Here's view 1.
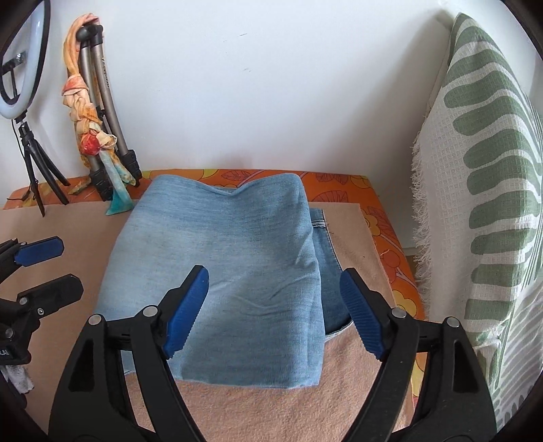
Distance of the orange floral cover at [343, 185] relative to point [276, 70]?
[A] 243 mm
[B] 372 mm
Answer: [A]
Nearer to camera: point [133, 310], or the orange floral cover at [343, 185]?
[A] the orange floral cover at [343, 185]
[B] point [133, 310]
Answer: [B]
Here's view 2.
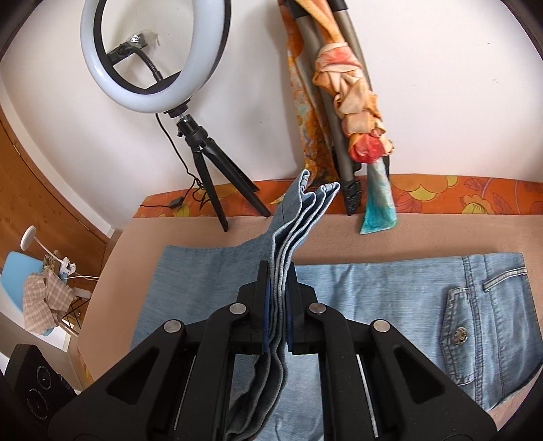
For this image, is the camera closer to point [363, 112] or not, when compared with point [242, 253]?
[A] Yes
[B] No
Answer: [A]
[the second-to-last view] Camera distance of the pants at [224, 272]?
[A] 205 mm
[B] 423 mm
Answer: [A]
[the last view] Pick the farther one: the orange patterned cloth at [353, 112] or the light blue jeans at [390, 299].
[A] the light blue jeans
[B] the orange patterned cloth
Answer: [A]
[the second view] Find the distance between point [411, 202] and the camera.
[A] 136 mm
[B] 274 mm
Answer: [B]
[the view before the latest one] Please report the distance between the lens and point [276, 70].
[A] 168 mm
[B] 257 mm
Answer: [B]
